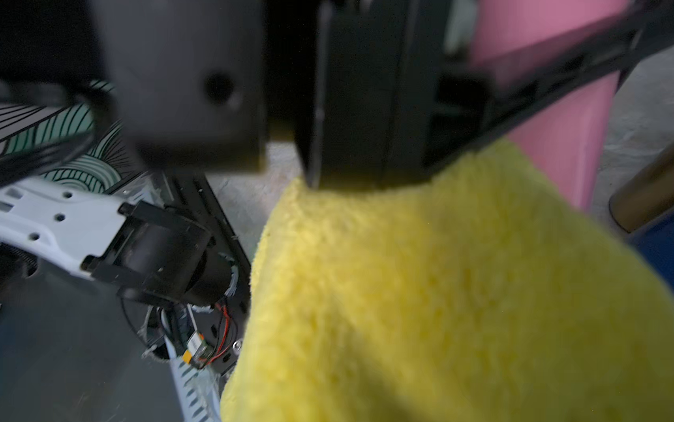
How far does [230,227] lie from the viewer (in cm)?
41.6

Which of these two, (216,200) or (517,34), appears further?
(216,200)

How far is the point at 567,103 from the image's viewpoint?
0.216ft

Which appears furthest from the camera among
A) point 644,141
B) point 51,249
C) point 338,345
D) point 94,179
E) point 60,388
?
point 94,179

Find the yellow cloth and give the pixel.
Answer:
(457,294)

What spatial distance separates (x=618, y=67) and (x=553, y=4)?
2.2cm

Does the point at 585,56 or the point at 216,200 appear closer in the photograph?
the point at 585,56

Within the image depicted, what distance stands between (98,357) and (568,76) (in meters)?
0.527

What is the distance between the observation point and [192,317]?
35.9 centimetres

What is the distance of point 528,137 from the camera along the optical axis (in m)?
0.067

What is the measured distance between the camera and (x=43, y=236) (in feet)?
0.695

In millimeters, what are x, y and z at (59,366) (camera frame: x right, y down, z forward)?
(-369, 192, 382)

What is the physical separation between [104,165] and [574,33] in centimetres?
65.5

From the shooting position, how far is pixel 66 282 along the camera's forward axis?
44.6cm

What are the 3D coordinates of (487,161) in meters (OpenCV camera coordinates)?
(0.036, -0.011, 0.062)

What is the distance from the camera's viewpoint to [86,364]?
37.4 cm

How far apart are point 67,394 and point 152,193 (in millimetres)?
277

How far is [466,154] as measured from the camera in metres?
0.061
